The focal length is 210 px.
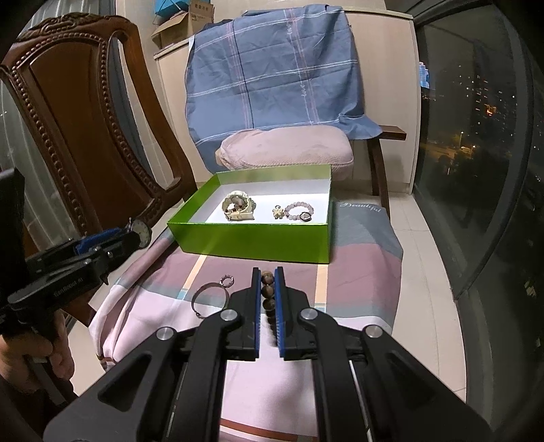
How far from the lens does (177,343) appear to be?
2.41 inches

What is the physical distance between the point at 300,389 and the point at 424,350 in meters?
0.600

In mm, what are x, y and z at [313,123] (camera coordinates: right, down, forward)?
(222, -481, 938)

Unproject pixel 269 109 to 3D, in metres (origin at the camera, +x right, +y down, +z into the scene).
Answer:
(0.004, -0.572, 0.971)

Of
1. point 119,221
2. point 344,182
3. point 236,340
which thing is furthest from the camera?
point 344,182

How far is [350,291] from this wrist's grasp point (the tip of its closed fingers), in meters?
0.167

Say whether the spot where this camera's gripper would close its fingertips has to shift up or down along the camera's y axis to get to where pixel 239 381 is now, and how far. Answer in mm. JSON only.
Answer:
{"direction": "down", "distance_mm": 140}

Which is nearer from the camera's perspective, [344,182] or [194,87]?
[194,87]

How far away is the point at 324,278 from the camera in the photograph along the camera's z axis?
0.277m

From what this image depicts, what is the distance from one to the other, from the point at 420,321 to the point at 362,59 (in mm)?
1174

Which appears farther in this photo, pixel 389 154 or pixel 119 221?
pixel 389 154

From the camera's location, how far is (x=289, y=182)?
45.3 cm

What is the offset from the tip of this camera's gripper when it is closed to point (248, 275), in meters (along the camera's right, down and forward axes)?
(-0.032, 0.046, 0.179)

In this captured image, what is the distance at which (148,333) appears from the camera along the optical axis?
0.239m

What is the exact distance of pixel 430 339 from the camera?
45.5 cm

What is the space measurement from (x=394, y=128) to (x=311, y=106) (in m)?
0.428

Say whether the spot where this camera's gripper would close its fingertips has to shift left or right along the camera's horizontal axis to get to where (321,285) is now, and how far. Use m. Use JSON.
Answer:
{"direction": "right", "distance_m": 0.070}

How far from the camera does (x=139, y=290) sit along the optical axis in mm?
308

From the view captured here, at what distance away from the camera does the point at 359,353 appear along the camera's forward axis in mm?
59

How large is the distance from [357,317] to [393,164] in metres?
1.123

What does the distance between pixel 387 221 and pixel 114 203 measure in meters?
0.508

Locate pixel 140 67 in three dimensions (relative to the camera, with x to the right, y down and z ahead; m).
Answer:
(-0.285, -0.342, 0.302)

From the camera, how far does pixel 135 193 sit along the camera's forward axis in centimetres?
33.6

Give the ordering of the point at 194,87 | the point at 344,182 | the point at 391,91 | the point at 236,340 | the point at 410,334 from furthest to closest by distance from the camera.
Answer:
the point at 344,182 → the point at 194,87 → the point at 391,91 → the point at 410,334 → the point at 236,340

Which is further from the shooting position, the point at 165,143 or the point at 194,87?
the point at 194,87

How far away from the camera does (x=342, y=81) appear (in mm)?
800

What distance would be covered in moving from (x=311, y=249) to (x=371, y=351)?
232 mm
